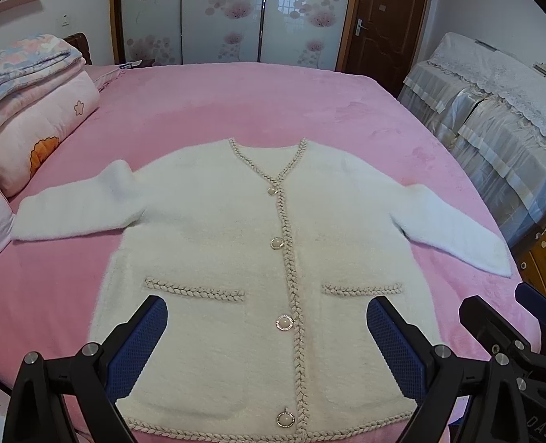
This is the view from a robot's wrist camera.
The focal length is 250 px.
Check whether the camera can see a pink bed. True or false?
True
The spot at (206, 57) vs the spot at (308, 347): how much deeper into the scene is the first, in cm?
150.4 cm
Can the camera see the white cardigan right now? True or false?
True
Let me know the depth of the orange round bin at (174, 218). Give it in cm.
Not in this picture
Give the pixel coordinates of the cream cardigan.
(265, 278)
